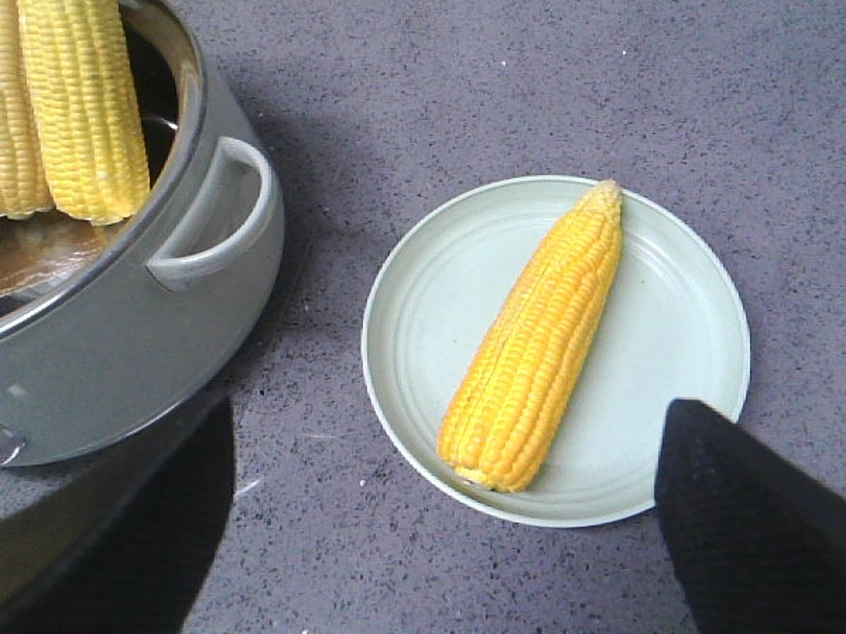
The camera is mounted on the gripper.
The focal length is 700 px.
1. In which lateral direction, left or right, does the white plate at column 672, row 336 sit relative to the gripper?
Right
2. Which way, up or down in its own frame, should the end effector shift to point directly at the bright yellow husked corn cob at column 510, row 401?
Down
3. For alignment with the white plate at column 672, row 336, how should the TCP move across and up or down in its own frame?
11.9 cm right / 9.5 cm down
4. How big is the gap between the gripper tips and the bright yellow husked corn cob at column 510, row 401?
21.0 cm
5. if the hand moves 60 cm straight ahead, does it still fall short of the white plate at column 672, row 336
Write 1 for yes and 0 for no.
0
